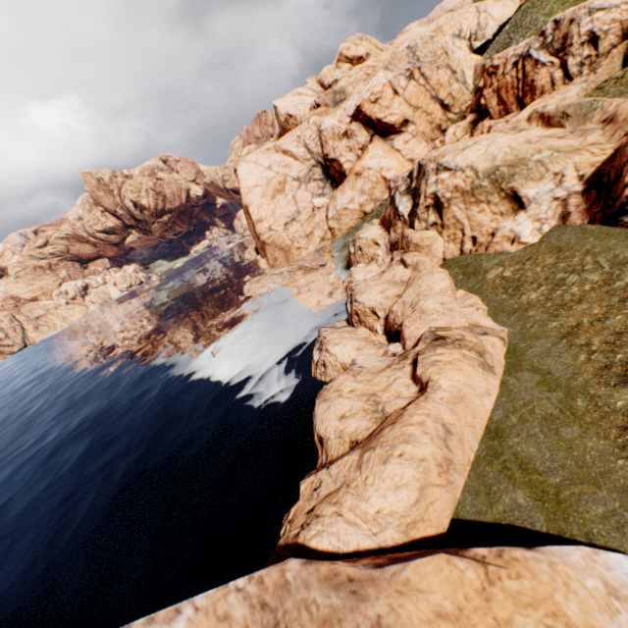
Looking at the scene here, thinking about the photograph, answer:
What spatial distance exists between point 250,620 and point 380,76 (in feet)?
222

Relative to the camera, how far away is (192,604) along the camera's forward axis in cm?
694

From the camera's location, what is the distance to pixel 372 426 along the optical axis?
12.2 metres

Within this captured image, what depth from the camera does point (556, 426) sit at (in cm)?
1123

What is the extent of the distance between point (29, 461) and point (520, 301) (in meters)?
45.0

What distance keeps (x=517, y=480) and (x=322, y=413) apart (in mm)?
7458

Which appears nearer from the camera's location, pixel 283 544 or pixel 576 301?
pixel 283 544

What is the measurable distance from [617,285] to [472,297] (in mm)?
6465

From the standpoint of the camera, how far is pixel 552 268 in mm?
16922

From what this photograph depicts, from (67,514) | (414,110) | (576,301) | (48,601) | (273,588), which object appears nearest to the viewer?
(273,588)

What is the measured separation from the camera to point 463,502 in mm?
11250

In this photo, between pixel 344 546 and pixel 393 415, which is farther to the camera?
pixel 393 415

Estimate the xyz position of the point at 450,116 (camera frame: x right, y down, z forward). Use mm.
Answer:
(24017, -34692, 55094)

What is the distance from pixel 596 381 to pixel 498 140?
18924 mm

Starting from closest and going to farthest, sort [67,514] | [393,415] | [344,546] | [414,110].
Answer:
1. [344,546]
2. [393,415]
3. [67,514]
4. [414,110]

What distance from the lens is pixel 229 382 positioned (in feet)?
92.2

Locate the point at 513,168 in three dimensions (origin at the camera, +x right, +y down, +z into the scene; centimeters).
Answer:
(1346, -983, 2117)

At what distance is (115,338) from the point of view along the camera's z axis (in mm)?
64750

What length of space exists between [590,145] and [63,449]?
49.5m

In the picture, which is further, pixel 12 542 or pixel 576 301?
pixel 12 542

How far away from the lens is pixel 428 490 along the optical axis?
8.65m

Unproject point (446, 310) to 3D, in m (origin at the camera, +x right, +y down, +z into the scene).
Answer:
(7.36, -0.19, 17.39)

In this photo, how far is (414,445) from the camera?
9156 mm
